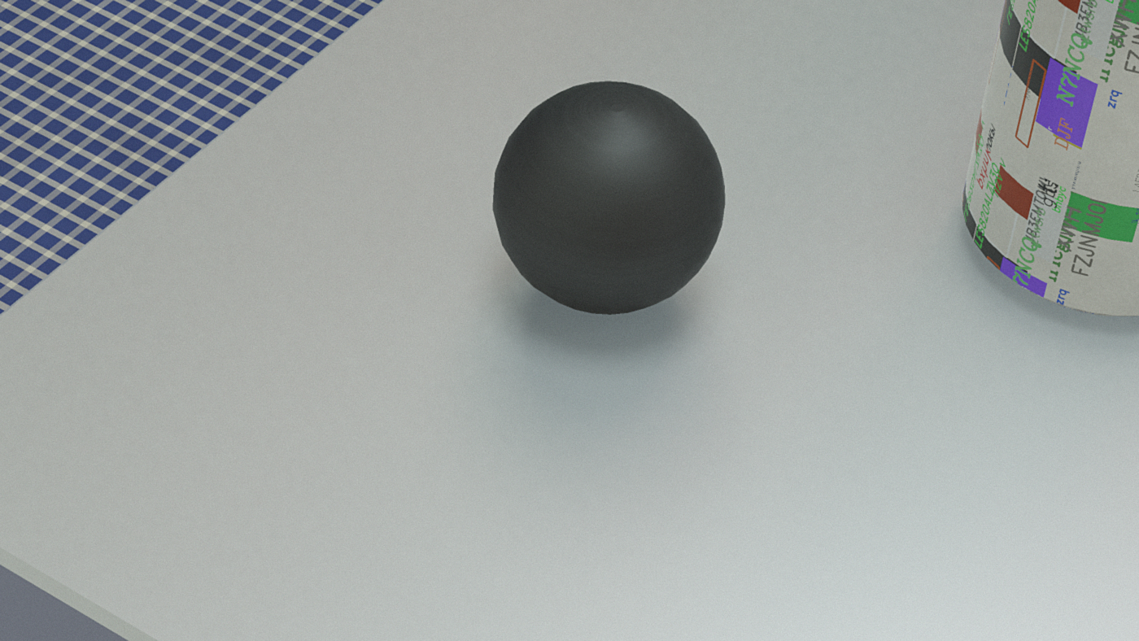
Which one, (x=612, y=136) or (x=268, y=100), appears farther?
(x=268, y=100)

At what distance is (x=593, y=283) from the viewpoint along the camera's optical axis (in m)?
0.527

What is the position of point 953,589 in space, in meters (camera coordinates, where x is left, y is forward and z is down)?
(-0.073, 0.504, 0.051)

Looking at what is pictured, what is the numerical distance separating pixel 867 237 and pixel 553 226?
3.36 inches

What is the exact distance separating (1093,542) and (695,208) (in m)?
0.102

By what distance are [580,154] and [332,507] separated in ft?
0.277

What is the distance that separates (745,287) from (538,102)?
0.073 metres

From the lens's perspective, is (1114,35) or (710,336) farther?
(710,336)

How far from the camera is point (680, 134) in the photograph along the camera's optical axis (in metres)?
0.528

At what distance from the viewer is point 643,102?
1.736ft

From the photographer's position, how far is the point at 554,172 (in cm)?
52.2

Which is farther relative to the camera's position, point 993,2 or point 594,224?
point 993,2

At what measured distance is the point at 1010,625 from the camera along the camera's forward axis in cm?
49.9

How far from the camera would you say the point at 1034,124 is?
1.747 feet

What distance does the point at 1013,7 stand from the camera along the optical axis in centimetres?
53.0

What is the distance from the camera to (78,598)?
1.610 ft

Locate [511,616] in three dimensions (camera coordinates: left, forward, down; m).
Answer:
(0.011, 0.493, 0.055)
